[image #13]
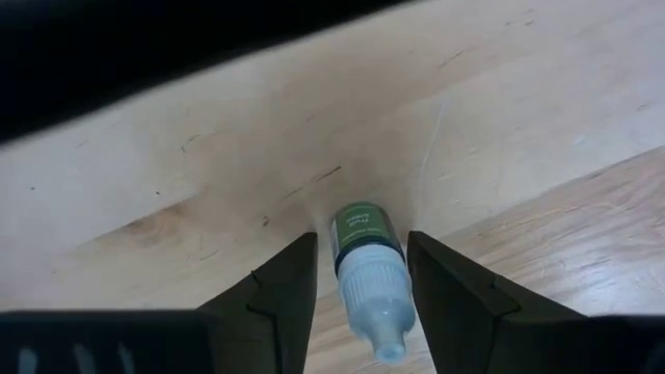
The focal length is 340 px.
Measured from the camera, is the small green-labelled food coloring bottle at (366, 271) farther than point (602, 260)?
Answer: no
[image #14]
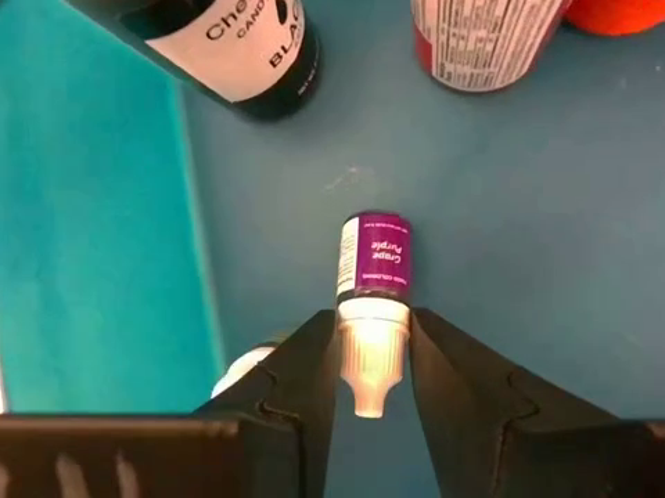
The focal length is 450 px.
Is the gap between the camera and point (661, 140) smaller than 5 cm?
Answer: no
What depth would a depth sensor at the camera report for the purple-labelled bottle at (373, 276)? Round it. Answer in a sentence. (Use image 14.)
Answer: The purple-labelled bottle at (373, 276) lies at roughly 10 cm from the camera.
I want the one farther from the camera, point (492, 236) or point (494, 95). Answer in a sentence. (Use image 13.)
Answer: Between point (492, 236) and point (494, 95), the more distant from the lens is point (492, 236).
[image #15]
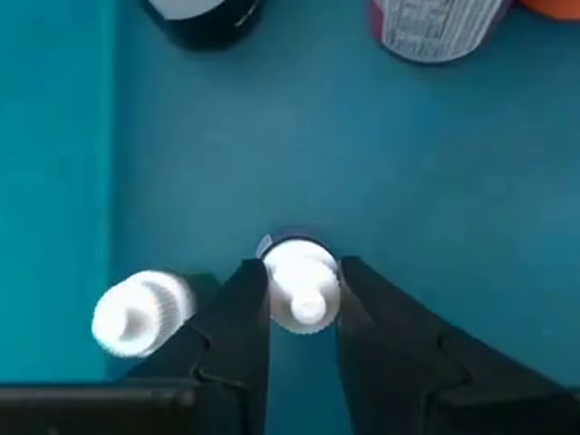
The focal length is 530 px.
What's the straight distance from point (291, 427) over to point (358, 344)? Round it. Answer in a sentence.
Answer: The actual distance between point (291, 427) and point (358, 344) is close to 7 cm.
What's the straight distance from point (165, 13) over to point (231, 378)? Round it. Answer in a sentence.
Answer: Point (165, 13) and point (231, 378) are 9 cm apart.
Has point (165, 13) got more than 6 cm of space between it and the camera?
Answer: yes
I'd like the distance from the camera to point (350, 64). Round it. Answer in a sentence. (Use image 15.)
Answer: Point (350, 64) lies at roughly 14 cm from the camera.
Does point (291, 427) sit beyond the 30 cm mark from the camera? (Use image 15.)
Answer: no
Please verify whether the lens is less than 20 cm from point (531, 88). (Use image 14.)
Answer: yes
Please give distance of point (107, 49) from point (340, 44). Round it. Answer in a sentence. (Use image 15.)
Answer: Between point (107, 49) and point (340, 44), the distance is 7 cm.
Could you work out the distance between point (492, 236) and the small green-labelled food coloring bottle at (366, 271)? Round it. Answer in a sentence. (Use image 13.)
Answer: Point (492, 236) and the small green-labelled food coloring bottle at (366, 271) sit about 6 cm from each other.
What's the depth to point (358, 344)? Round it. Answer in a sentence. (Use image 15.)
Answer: The scene depth at point (358, 344) is 8 cm.
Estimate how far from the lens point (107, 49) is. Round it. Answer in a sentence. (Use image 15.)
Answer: Point (107, 49) has a depth from the camera of 15 cm.
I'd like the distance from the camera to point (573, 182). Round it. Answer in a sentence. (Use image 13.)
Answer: The camera sees point (573, 182) at a depth of 11 cm.
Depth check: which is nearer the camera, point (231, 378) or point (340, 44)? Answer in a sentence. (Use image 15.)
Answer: In the comparison between point (231, 378) and point (340, 44), the closer to the camera is point (231, 378).
